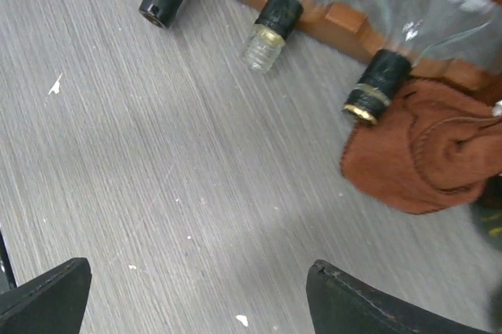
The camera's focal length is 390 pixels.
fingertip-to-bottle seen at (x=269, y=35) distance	22.3 centimetres.
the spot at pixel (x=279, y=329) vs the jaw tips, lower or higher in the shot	Lower.
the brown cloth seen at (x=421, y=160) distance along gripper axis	13.0 centimetres.
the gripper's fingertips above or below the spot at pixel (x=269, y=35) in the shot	Below.
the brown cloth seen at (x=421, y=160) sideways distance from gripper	16.3 centimetres right.
